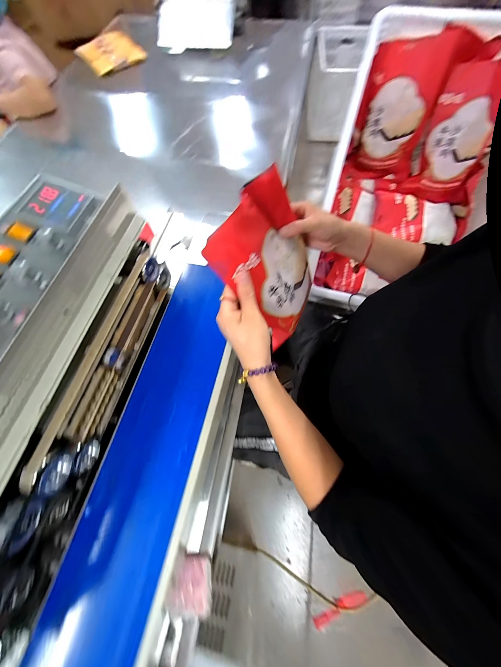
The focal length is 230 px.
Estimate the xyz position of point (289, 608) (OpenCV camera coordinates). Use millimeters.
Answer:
(129, 921, 800)

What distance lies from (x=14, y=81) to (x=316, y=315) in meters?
1.62

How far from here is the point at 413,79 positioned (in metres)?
0.56

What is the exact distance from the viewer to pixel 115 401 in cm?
39.5

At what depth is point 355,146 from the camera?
2.302 feet

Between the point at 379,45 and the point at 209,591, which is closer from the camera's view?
the point at 209,591

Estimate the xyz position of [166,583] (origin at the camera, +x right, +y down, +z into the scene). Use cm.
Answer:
(-11.0, 32.2, 30.1)

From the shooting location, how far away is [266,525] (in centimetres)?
86.0

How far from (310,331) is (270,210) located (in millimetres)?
349

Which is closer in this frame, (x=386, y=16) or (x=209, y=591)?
(x=209, y=591)

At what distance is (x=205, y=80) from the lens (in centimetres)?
135.9

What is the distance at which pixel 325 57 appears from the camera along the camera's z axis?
5.581ft

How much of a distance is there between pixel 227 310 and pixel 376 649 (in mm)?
1172

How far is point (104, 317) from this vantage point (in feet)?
1.11

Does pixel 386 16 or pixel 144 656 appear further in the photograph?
pixel 386 16

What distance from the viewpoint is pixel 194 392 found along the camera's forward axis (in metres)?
0.41

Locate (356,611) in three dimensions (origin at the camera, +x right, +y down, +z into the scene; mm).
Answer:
(338, 894, 775)

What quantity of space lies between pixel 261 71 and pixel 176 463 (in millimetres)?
2258

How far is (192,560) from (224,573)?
589mm

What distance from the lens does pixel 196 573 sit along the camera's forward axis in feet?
1.32

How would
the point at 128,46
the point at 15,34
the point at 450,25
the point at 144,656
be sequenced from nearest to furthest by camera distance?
the point at 144,656, the point at 450,25, the point at 15,34, the point at 128,46

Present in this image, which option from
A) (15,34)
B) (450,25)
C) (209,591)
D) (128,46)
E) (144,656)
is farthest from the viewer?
(128,46)

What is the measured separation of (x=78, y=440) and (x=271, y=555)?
2.869 ft
